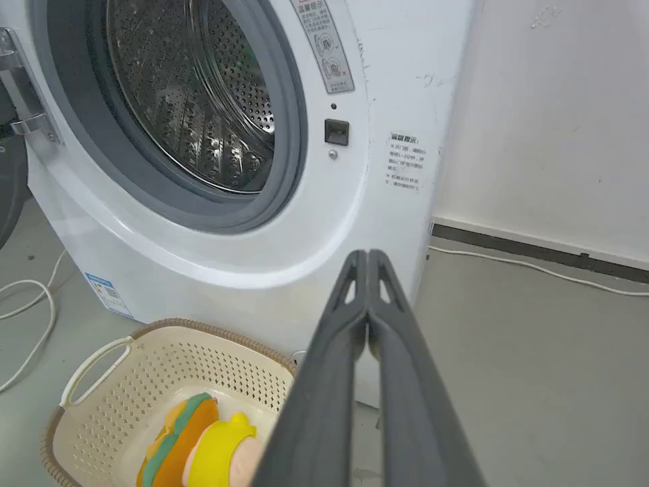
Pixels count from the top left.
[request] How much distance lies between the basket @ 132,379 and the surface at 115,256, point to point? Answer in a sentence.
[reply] Measured in 3D, the distance from the basket @ 132,379 to the surface at 115,256 is 19.7 cm.
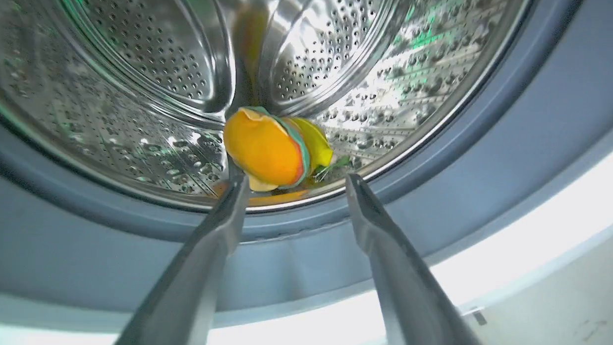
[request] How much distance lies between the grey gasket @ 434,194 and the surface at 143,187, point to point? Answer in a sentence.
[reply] Measured in 3D, the distance from the grey gasket @ 434,194 to the surface at 143,187 is 21.4 cm.
